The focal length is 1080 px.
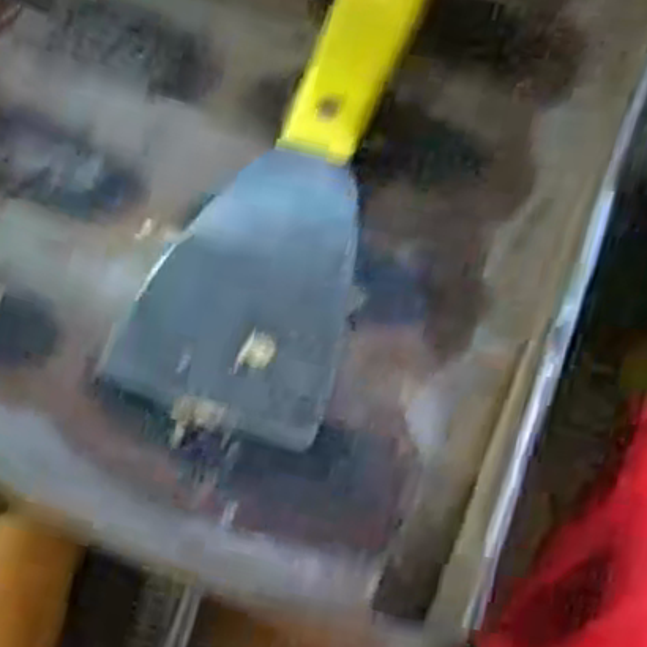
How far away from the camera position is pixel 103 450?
1.098ft

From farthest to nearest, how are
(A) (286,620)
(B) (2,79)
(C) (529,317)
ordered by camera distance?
(B) (2,79), (C) (529,317), (A) (286,620)

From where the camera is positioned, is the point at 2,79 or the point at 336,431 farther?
the point at 2,79

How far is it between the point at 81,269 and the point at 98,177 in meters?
0.04

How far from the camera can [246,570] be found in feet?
1.07

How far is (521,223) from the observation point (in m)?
0.38

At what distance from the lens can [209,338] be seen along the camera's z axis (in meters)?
0.35

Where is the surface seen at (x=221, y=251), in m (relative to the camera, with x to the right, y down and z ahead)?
(-0.035, -0.025, 0.368)

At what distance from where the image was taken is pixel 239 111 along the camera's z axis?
39.8cm

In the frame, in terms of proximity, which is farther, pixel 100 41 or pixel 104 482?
pixel 100 41

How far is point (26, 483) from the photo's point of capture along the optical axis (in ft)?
1.07

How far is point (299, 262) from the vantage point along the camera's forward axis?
36.7 centimetres

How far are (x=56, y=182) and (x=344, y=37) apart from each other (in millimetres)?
117

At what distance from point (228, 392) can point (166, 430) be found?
0.077ft

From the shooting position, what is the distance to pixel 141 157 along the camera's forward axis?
0.39 m

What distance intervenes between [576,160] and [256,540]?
0.18 meters

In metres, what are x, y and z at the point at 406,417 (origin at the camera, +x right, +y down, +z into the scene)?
(0.027, 0.030, 0.347)

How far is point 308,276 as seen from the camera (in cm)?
36.5

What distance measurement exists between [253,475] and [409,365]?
0.209ft

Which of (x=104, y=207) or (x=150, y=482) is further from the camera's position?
(x=104, y=207)

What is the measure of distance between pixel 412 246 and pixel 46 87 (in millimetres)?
149

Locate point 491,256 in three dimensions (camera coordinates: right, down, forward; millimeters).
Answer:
(58, -23, 376)

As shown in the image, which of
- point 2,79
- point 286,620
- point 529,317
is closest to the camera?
point 286,620
